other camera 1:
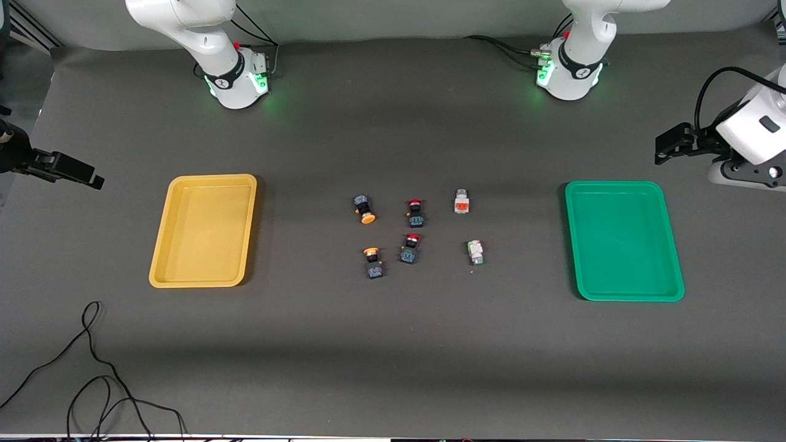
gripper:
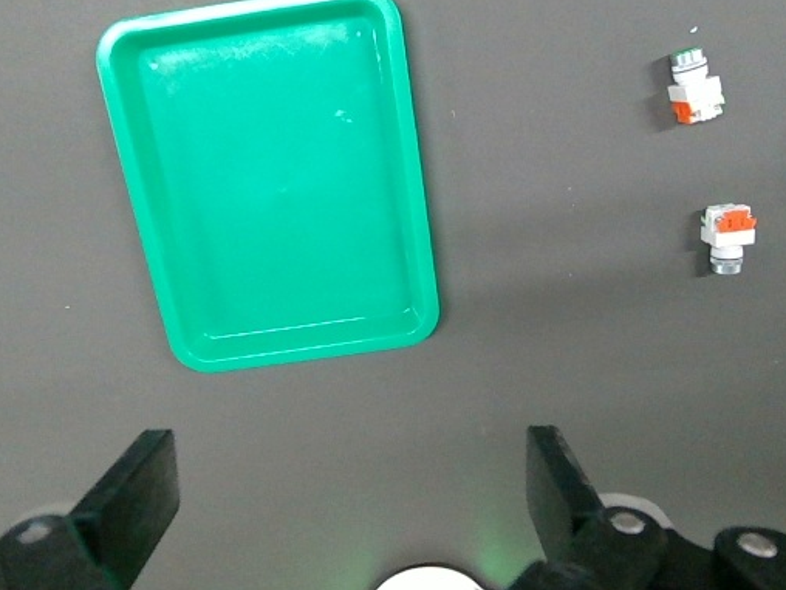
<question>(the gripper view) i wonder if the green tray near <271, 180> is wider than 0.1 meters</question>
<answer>yes</answer>
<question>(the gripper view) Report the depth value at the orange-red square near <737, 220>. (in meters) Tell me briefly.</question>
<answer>Around 0.554 meters.</answer>
